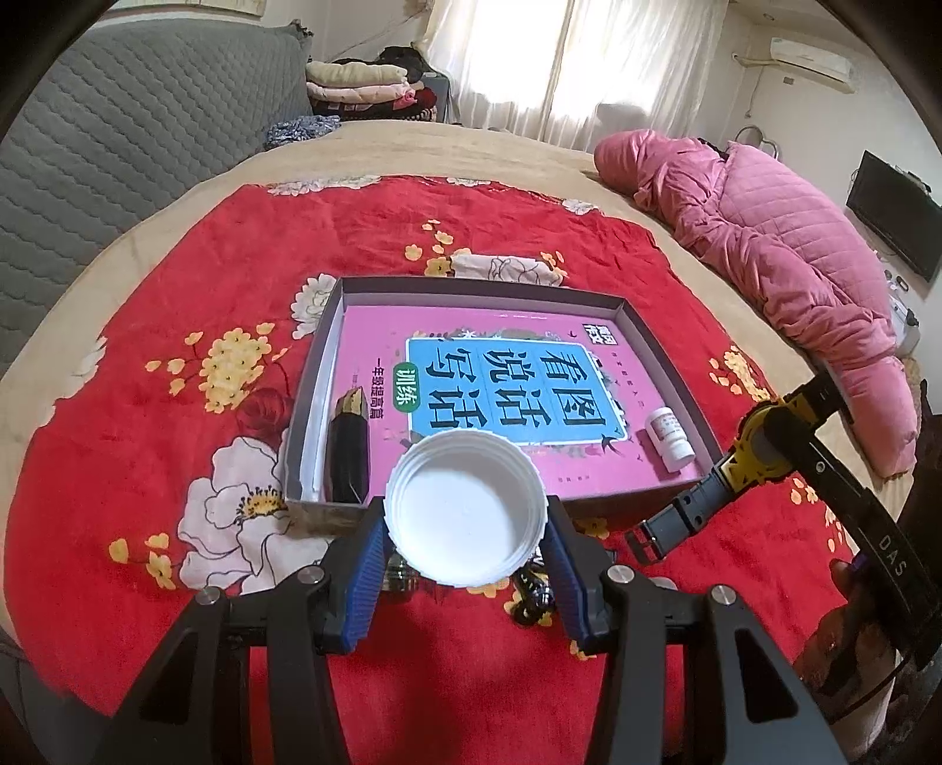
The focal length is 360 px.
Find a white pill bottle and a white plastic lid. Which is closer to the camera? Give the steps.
White pill bottle: pixel (662, 426), depth ≈ 25.0 cm
White plastic lid: pixel (465, 498), depth ≈ 11.0 cm
Compare the depths: 11.0 < 25.0
Answer: white plastic lid
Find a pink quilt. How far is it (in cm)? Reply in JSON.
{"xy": [743, 213], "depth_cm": 60.8}
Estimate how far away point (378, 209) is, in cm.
46.2
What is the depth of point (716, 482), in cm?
14.7
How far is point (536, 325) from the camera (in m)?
0.345
